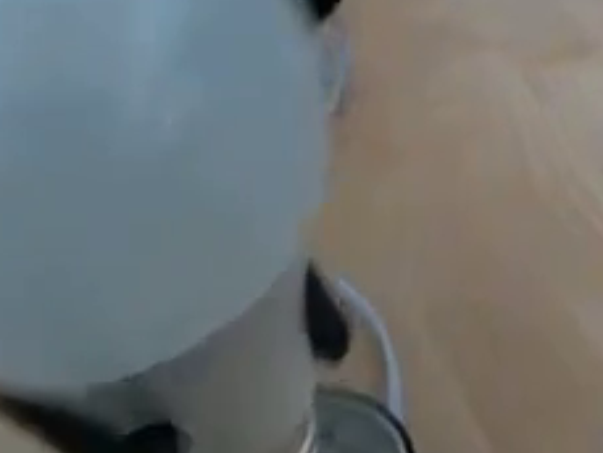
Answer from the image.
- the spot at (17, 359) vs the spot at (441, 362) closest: the spot at (17, 359)
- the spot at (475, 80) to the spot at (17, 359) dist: 329 millimeters
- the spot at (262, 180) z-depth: 84 millimeters
